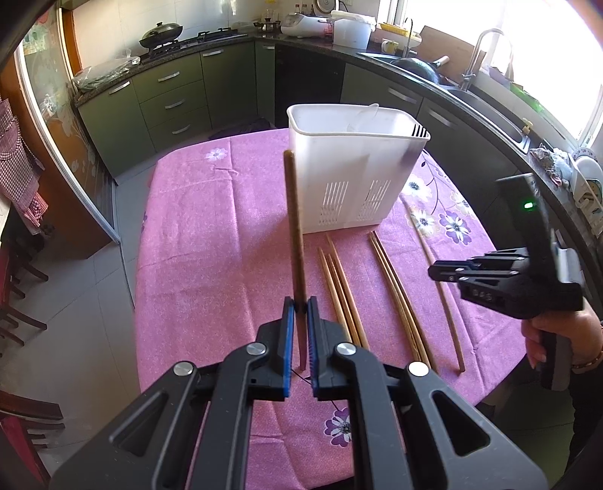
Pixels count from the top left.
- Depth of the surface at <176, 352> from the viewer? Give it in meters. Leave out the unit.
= 0.221
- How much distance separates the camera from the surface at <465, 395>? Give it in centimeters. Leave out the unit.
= 19.7
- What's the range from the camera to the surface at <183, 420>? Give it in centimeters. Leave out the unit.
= 4.8
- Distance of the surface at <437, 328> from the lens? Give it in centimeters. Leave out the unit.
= 24.9
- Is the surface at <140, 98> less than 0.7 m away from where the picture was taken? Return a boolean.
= false
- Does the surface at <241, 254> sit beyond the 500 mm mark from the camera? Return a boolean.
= false
